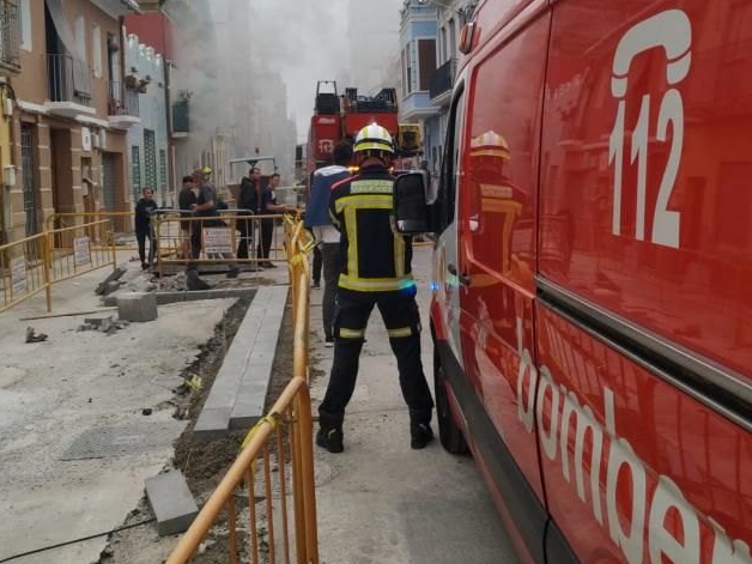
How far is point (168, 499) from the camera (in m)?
3.656
